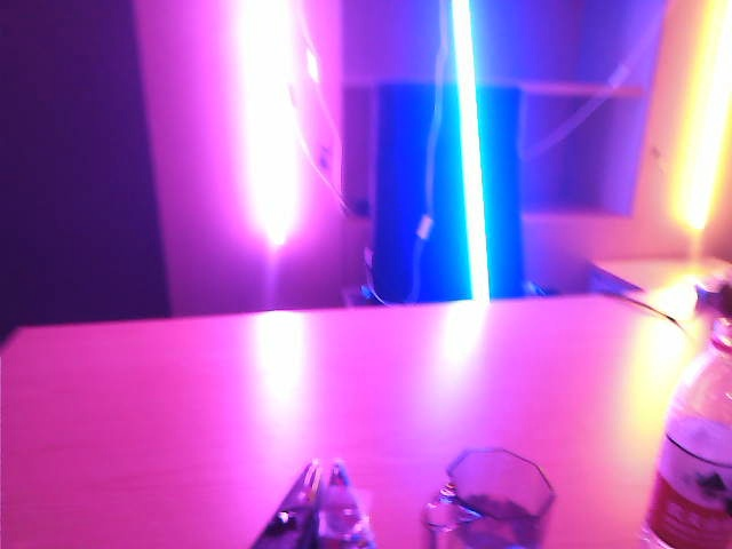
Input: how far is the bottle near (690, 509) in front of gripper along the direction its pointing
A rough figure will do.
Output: Approx. 205 millimeters.
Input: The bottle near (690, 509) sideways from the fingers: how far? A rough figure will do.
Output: 253 millimeters to the right.
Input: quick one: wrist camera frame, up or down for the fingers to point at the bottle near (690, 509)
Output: Down.
